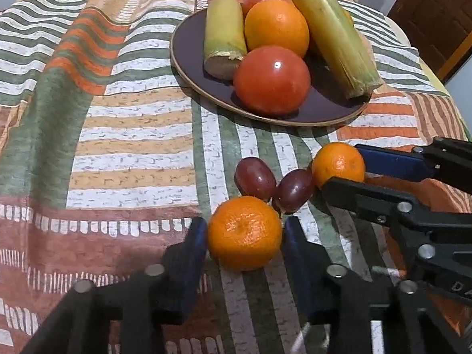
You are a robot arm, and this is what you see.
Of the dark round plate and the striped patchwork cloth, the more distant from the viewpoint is the dark round plate.
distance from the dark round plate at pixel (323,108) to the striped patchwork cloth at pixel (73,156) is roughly 18.6 cm
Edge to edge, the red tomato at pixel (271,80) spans 4.8 cm.
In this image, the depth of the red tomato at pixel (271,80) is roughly 14.3 cm.
